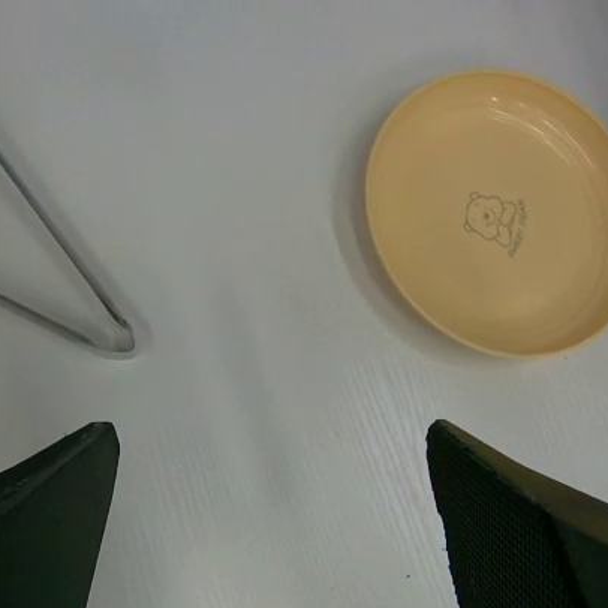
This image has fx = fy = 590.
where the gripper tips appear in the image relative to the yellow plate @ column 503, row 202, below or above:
below
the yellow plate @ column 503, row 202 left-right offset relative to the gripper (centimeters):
16.3 right
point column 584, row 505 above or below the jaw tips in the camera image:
below
